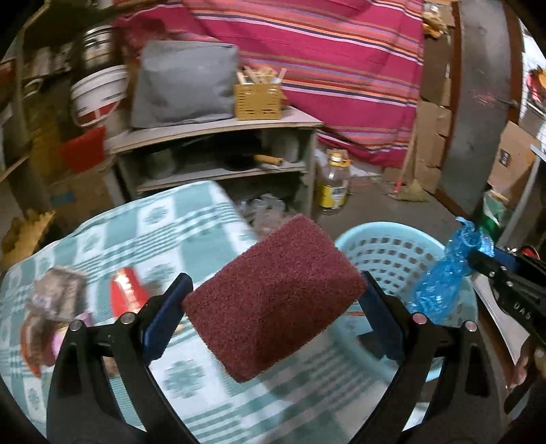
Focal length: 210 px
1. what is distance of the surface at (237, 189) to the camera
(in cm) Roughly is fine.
100
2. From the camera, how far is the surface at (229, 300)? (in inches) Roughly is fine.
3
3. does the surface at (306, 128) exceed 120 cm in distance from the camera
no
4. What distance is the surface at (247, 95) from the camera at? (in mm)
617
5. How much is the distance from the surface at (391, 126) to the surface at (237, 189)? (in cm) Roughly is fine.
108
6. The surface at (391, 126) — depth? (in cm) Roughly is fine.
114
